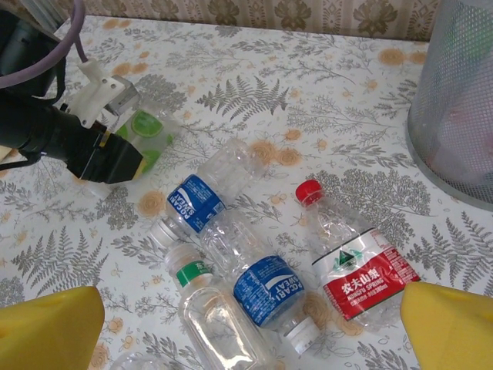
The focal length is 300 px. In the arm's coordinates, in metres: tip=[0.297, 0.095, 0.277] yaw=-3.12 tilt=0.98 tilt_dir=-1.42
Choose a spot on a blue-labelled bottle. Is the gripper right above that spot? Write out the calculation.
Blue-labelled bottle: pixel (269, 290)
Going straight down, the gripper lands at: (296, 339)
Gap right in the picture ≈ -0.020 m
Gap up in the picture ≈ 0.040 m
Picture right, in the arm's axes = (cos(yaw), sin(yaw)) = (cos(-3.12), sin(-3.12)) = (-1.000, -0.022)
Picture up, in the arm's axes = (-sin(yaw), cos(yaw)) = (0.022, -1.000)
Move = gap right × picture right + gap up × picture up = -0.020 × (-1.000, -0.022) + 0.040 × (0.022, -1.000) = (0.021, -0.040) m
Goal = tip + move = (0.297, 0.095) + (0.021, -0.040) = (0.318, 0.055) m
Length of the move = √(0.021² + (-0.040)²) = 0.045 m
Lined up (within 0.02 m)? 0.045 ≥ 0.02, so no
